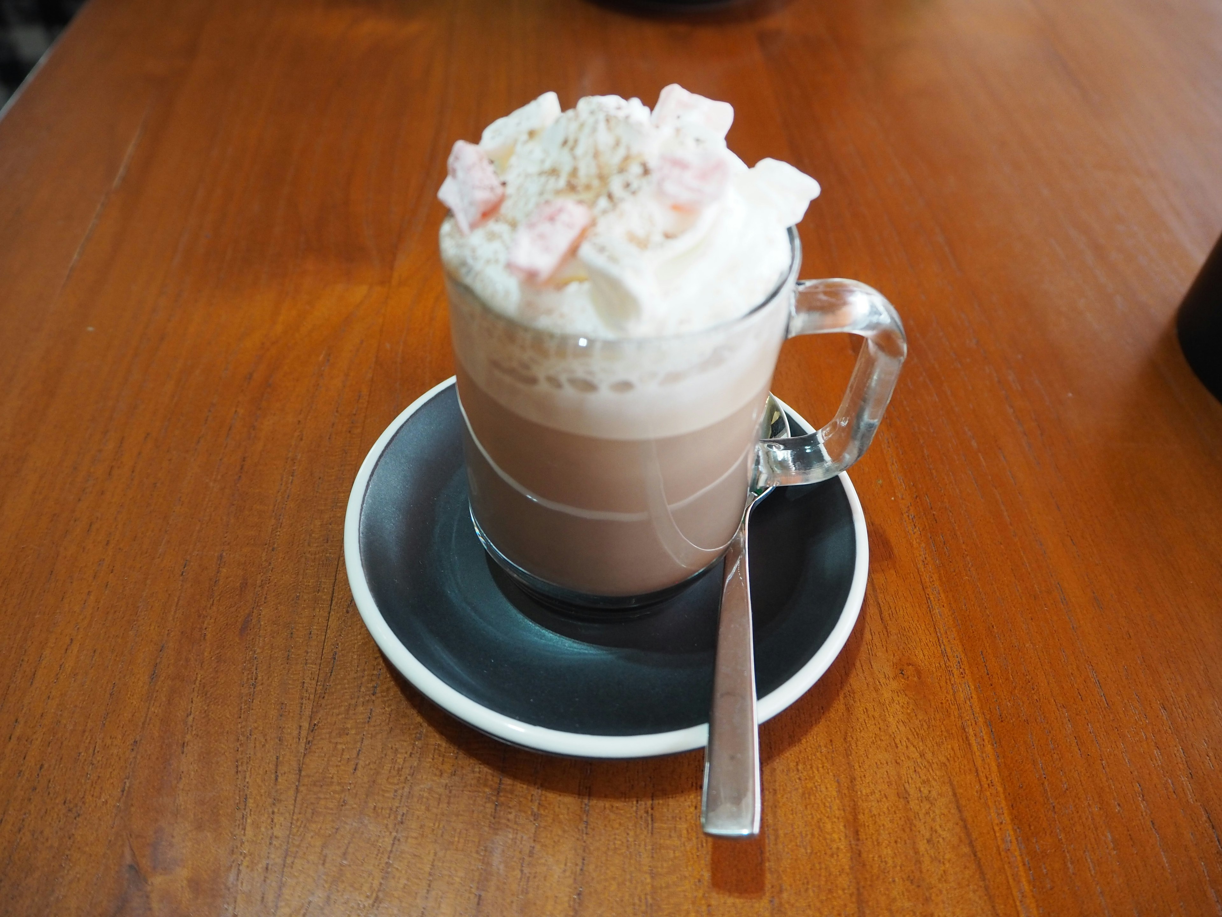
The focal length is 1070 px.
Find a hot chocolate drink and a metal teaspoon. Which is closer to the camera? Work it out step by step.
Hot chocolate drink: at (616, 333), depth ≈ 23.0 cm
Metal teaspoon: at (737, 688), depth ≈ 26.7 cm
Compare the depths: 23.0 < 26.7
Answer: hot chocolate drink
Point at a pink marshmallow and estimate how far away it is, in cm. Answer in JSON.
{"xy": [471, 186], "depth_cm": 24.1}
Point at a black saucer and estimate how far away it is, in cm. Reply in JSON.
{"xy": [568, 652], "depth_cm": 29.1}
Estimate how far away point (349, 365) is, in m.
0.39
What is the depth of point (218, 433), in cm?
35.9
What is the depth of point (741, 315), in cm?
23.8
